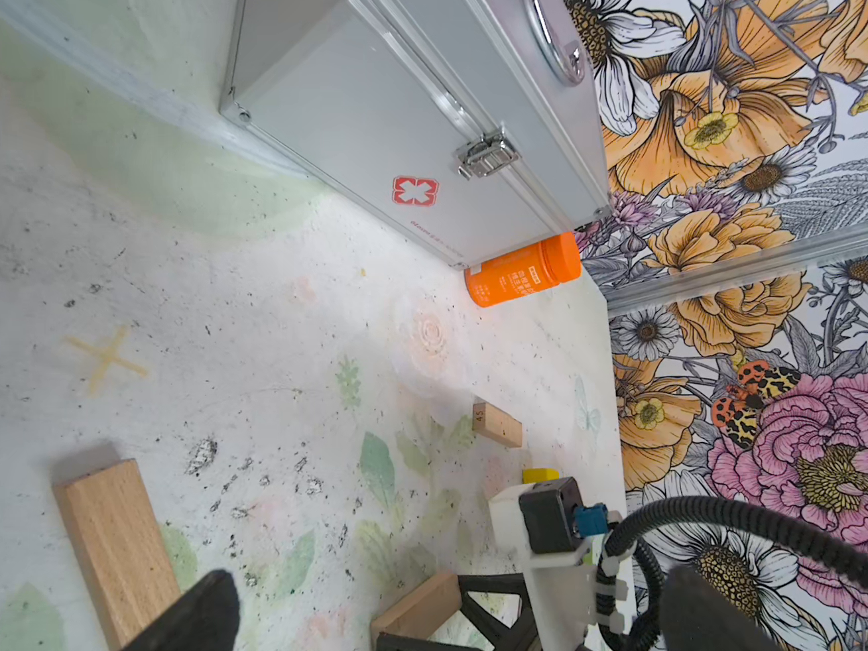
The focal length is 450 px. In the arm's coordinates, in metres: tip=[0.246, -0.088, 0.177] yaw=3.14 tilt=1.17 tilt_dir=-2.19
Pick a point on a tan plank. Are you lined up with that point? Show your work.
Tan plank: at (108, 515)
Going straight down, the gripper lands at: (131, 571)
Gap right in the image ≈ -0.013 m
Gap up in the image ≈ 0.019 m
Image right, in the arm's axes = (cos(yaw), sin(yaw)) = (cos(3.14), sin(3.14)) = (-1.000, 0.002)
Image up, in the arm's axes = (-sin(yaw), cos(yaw)) = (-0.002, -1.000)
Move = gap right × image right + gap up × image up = -0.013 × (-1.000, 0.002) + 0.019 × (-0.002, -1.000) = (0.013, -0.019) m
New position = tip + move = (0.246, -0.088) + (0.013, -0.019) = (0.259, -0.107) m
Distance to move = √(0.013² + (-0.019)²) = 0.023 m
Lined up (within 0.02 m)? 0.023 ≥ 0.02, so no
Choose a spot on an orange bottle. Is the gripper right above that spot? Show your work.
Orange bottle: at (532, 269)
Going straight down, the gripper lands at: (131, 571)
Gap right in the image ≈ 0.265 m
Gap up in the image ≈ 0.232 m
Image right, in the arm's axes = (cos(yaw), sin(yaw)) = (cos(3.14), sin(3.14)) = (-1.000, 0.002)
Image up, in the arm's axes = (-sin(yaw), cos(yaw)) = (-0.002, -1.000)
Move = gap right × image right + gap up × image up = 0.265 × (-1.000, 0.002) + 0.232 × (-0.002, -1.000) = (-0.265, -0.231) m
New position = tip + move = (0.246, -0.088) + (-0.265, -0.231) = (-0.019, -0.319) m
Distance to move = √((-0.265)² + (-0.231)²) = 0.352 m
Lined up (within 0.02 m)? 0.352 ≥ 0.02, so no
